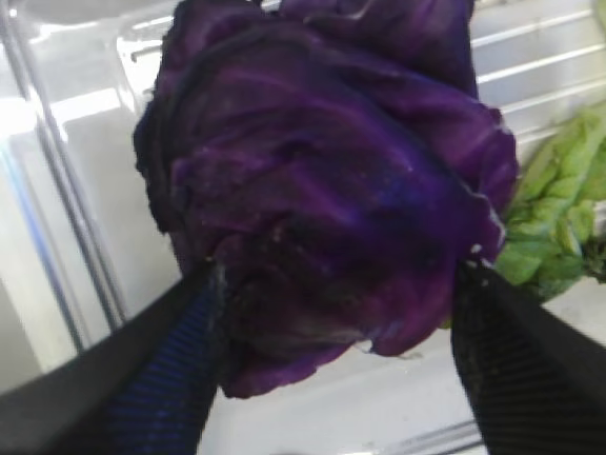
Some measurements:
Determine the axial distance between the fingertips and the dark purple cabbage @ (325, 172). Roughly 1.7 centimetres.
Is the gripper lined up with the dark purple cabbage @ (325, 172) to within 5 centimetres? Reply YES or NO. YES.
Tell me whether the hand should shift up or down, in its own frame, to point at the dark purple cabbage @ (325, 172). Up.
